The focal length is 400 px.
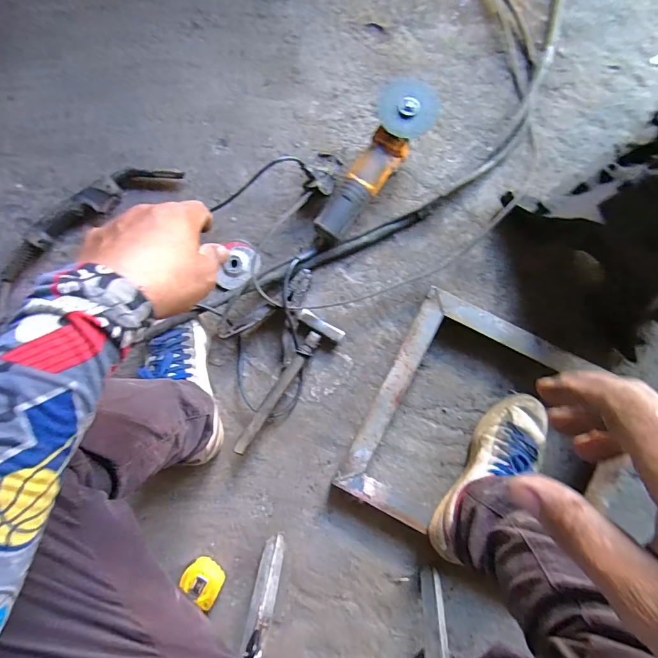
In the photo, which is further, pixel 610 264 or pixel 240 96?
pixel 240 96

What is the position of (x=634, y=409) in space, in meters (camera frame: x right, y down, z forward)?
(0.123, 0.032, 0.160)

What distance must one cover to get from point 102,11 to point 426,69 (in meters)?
0.651

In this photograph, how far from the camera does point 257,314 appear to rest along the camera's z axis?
676 millimetres

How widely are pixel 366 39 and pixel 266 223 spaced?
40.9cm

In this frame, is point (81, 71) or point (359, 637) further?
point (81, 71)

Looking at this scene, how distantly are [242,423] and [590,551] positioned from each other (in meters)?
0.599

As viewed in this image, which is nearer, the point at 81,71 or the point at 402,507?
the point at 402,507

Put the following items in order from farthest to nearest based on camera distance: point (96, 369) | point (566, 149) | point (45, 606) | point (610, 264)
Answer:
point (566, 149) > point (610, 264) > point (45, 606) > point (96, 369)

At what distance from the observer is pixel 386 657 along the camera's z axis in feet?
2.129

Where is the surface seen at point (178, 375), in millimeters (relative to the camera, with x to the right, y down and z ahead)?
(-229, 71, 609)

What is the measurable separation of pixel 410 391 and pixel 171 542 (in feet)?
1.575

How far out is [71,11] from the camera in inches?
31.10

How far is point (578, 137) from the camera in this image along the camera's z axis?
0.747 m

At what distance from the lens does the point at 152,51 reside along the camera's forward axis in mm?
776

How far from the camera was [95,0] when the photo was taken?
0.792 metres

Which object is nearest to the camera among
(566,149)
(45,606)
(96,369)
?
(96,369)

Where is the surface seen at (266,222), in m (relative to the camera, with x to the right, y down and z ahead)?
(-0.118, -0.201, 0.753)

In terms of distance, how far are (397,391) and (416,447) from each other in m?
0.117

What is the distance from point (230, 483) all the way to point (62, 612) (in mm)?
421

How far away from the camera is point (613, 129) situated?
75.4 centimetres

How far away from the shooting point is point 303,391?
0.699 metres

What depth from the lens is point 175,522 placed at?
674mm
